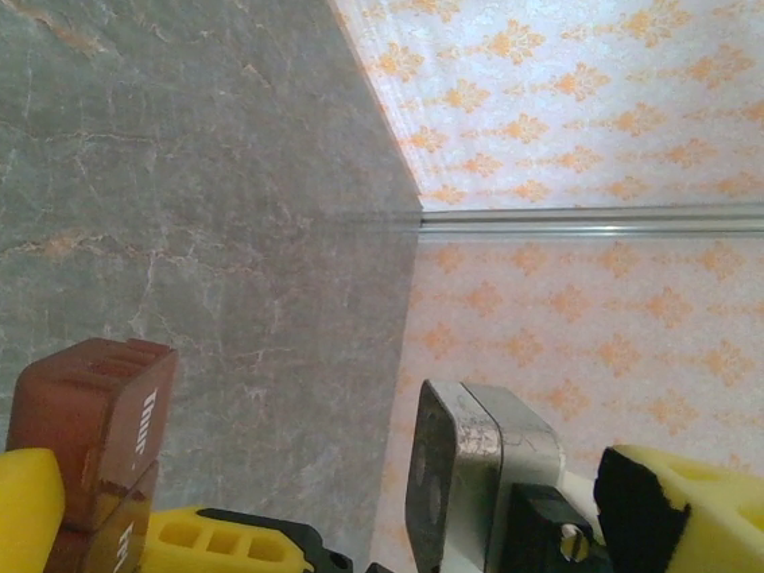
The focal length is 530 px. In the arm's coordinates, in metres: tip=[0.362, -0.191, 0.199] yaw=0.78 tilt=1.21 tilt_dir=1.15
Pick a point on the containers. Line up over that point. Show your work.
Containers: pixel (92, 414)
Going straight down, the gripper lands at: (142, 439)
Offset right in the image: about -0.016 m
Offset up in the image: about 0.012 m
Image right, in the arm's axes = (cos(yaw), sin(yaw)) = (cos(0.78), sin(0.78)) = (0.711, 0.703)
Image up, in the arm's axes = (-sin(yaw), cos(yaw)) = (-0.703, 0.711)
Move = offset right * image right + offset up * image up = -0.016 * (0.711, 0.703) + 0.012 * (-0.703, 0.711) = (-0.020, -0.003) m
Target = tip + move = (0.362, -0.191) + (-0.020, -0.003) = (0.342, -0.194) m
Distance to move = sqrt((-0.020)^2 + (-0.003)^2) = 0.02022 m
Lined up before the move (within 0.02 m)? 0.02022 >= 0.02, so no
